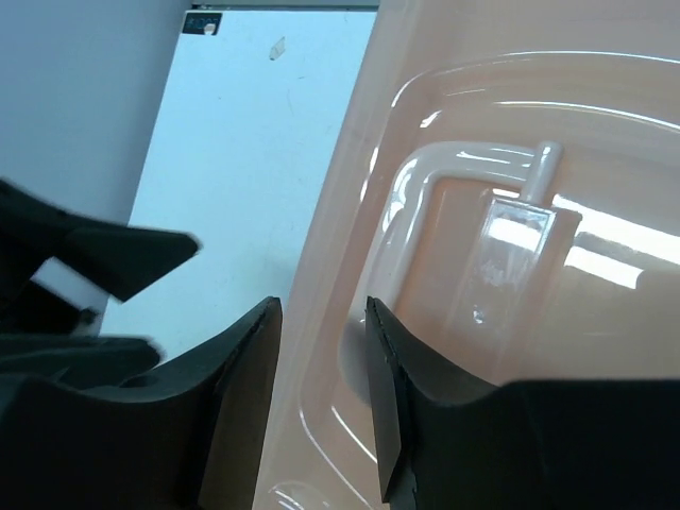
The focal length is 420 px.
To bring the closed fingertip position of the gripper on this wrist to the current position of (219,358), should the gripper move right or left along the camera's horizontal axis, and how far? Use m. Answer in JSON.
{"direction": "left", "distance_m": 0.020}

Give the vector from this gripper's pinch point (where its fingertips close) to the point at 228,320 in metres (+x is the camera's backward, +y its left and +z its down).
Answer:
(-0.409, 0.143, 0.063)

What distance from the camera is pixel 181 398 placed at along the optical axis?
2.44 inches

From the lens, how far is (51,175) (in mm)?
673

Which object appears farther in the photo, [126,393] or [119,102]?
[119,102]

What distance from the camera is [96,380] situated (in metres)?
0.182

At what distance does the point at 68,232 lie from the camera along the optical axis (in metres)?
0.238

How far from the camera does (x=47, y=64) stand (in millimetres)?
614

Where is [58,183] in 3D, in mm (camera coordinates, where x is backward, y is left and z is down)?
(-684, 468, -130)

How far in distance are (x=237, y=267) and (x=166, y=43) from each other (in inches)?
17.83

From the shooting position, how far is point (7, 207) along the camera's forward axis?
0.227 m

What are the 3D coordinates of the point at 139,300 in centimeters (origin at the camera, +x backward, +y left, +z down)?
(-70.9, 34.4, 6.6)

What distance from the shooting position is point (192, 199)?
633 millimetres

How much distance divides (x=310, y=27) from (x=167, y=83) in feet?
1.113

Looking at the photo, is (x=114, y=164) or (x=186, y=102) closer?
(x=186, y=102)

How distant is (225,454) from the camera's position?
8.1cm

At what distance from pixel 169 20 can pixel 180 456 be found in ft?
2.726

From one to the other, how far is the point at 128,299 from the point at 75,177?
1.820 feet

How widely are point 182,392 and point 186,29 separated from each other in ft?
2.560

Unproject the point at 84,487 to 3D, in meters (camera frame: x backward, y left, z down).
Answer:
(-0.042, 0.026, 0.023)

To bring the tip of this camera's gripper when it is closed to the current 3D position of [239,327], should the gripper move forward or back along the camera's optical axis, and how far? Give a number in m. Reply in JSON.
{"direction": "back", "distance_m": 0.038}

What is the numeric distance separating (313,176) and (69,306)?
0.292 meters

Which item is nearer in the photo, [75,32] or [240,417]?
[240,417]

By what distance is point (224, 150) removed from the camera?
1.949 feet

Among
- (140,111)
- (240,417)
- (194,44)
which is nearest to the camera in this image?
(240,417)

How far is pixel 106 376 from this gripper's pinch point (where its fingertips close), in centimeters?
10.7

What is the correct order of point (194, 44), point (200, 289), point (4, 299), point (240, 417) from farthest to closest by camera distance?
point (194, 44)
point (200, 289)
point (4, 299)
point (240, 417)
